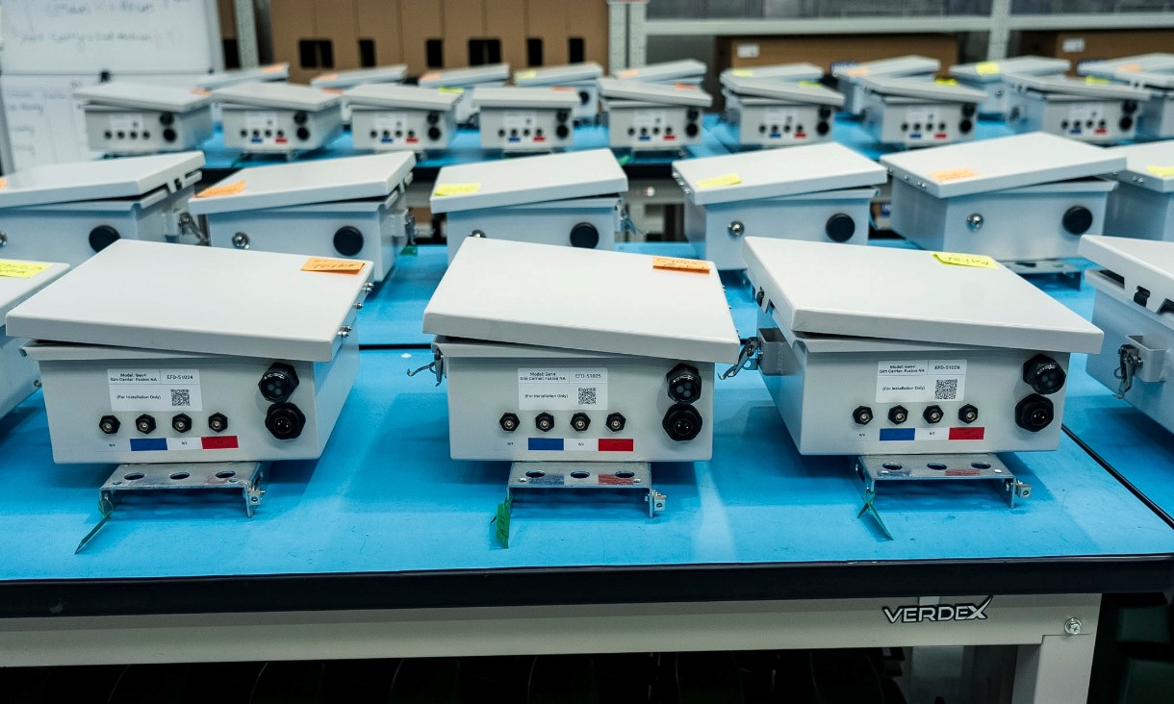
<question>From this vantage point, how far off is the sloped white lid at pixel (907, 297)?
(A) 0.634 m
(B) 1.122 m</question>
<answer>B</answer>
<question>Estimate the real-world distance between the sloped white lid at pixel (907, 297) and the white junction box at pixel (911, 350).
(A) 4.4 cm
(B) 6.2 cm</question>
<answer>B</answer>
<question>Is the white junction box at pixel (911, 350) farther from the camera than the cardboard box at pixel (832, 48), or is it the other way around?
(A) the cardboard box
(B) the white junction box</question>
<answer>A</answer>
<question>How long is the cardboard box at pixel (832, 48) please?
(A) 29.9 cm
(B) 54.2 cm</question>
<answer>B</answer>
